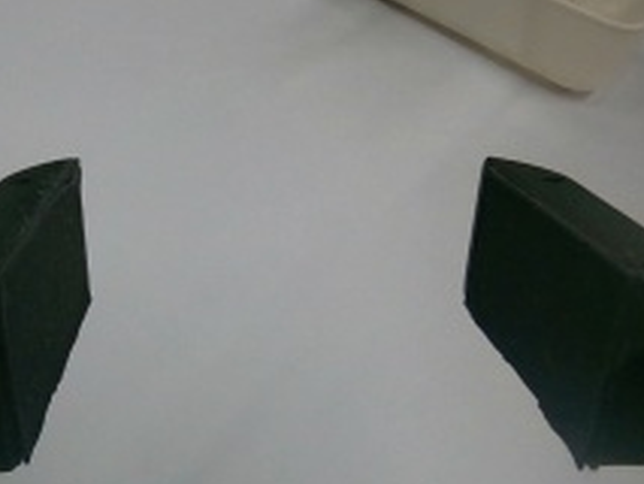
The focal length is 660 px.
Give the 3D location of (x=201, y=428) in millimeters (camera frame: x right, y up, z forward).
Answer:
(-38, -58, 203)

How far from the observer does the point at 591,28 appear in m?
0.394

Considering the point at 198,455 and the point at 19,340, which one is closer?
the point at 19,340

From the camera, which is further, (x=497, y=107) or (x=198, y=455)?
(x=497, y=107)

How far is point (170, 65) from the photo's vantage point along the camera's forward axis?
1.122 feet

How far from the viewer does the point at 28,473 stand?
0.177m

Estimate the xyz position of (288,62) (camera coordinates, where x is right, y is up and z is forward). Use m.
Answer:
(-0.020, 0.103, 0.374)

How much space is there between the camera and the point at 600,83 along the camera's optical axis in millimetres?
419

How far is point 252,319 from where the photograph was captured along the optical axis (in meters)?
0.239

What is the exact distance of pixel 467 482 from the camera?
0.219 metres

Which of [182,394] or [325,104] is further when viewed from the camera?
[325,104]

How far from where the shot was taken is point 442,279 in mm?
283

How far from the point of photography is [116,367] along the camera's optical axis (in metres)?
0.209

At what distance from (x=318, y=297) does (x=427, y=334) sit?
0.144 feet

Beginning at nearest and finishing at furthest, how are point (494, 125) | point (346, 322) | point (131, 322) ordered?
point (131, 322)
point (346, 322)
point (494, 125)

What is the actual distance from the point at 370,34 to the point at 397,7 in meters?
0.054

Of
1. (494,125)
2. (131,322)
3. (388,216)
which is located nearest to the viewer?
(131,322)

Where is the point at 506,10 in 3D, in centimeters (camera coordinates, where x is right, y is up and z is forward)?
(11.0, 14.1, 41.3)

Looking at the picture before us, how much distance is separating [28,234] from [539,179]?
0.072 m

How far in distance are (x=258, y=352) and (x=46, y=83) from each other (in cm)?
17.6

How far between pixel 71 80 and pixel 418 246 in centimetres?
18.5

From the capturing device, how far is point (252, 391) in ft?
0.714
